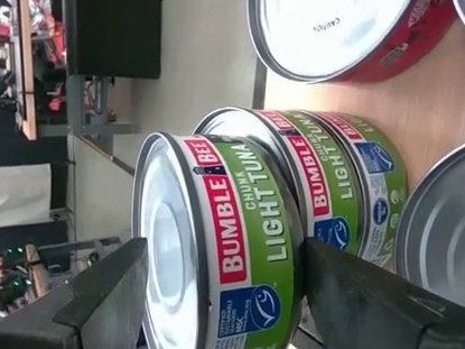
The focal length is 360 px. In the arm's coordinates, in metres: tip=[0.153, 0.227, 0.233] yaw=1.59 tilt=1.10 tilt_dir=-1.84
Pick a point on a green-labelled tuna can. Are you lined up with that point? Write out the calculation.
Green-labelled tuna can: at (216, 268)
Going straight down, the gripper lands at: (356, 232)
Gap right in the picture ≈ 0.013 m (as if seen from straight overhead; perspective puts the point's pixel left of the landing spot)
Gap up in the picture ≈ 0.000 m
Picture right, in the arm's axes = (cos(yaw), sin(yaw)) = (cos(1.59), sin(1.59)) = (-0.019, 1.000)
Picture up, in the arm's axes = (-sin(yaw), cos(yaw)) = (-1.000, -0.019)
Move = gap right × picture right + gap up × picture up = 0.013 × (-0.019, 1.000) + 0.000 × (-1.000, -0.019) = (0.000, 0.013) m
New position = tip + move = (0.153, 0.227) + (0.000, 0.013) = (0.153, 0.240) m
Length of the move = √(0.000² + 0.013²) = 0.013 m
Lined up (within 0.02 m)? 0.013 < 0.02, so yes
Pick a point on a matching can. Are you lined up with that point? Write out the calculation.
Matching can: at (323, 185)
Going straight down, the gripper lands at: (356, 232)
Gap right in the picture ≈ 0.003 m
Gap up in the picture ≈ 0.019 m
Picture right, in the arm's axes = (cos(yaw), sin(yaw)) = (cos(1.59), sin(1.59)) = (-0.019, 1.000)
Picture up, in the arm's axes = (-sin(yaw), cos(yaw)) = (-1.000, -0.019)
Move = gap right × picture right + gap up × picture up = 0.003 × (-0.019, 1.000) + 0.019 × (-1.000, -0.019) = (-0.019, 0.003) m
New position = tip + move = (0.153, 0.227) + (-0.019, 0.003) = (0.134, 0.230) m
Length of the move = √((-0.019)² + 0.003²) = 0.019 m
Lined up (within 0.02 m)? 0.019 < 0.02, so yes
